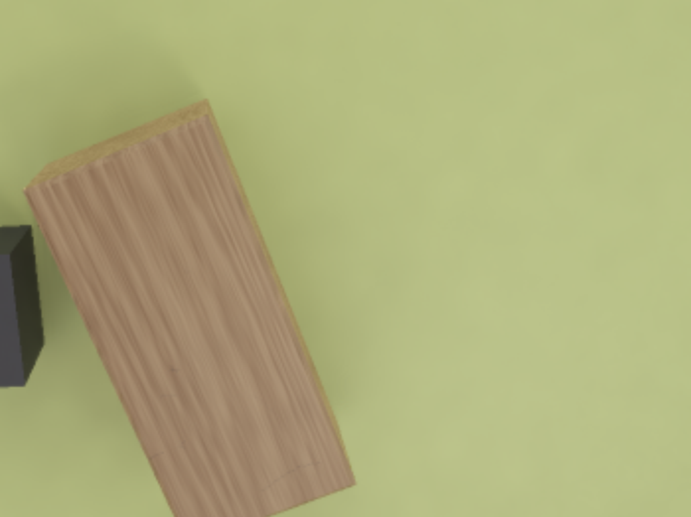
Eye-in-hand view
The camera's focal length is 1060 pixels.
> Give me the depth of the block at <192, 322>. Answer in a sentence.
The distance between the lens and the block at <192, 322> is 21.4 cm.
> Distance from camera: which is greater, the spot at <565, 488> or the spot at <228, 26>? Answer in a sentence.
As for the spot at <565, 488> and the spot at <228, 26>, the farther away is the spot at <565, 488>.
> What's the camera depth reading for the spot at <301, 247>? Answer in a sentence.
In this image, the depth of the spot at <301, 247> is roughly 25.1 cm.
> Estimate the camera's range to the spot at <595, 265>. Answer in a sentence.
From the viewpoint of this photo, the spot at <595, 265> is 26.1 cm away.
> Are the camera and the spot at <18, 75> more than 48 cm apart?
No.
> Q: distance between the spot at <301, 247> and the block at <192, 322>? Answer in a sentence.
The Euclidean distance from the spot at <301, 247> to the block at <192, 322> measures 4.5 cm.
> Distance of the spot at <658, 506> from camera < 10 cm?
No.
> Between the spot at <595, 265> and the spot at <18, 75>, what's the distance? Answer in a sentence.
The direct distance between the spot at <595, 265> and the spot at <18, 75> works out to 14.2 cm.
